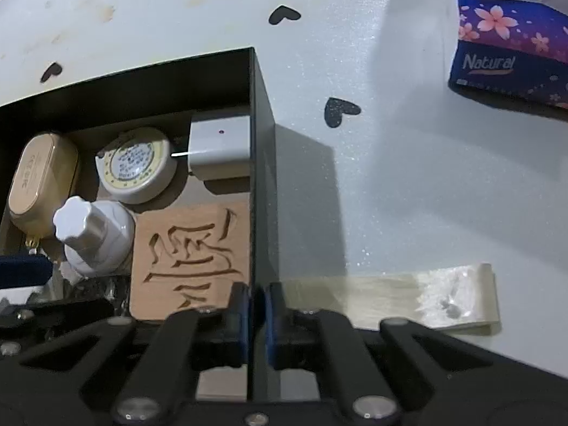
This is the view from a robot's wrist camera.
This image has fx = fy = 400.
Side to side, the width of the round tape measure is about 52 mm.
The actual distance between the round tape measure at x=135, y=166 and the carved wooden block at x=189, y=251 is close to 73 mm.
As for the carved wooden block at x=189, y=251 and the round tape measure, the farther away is the round tape measure.
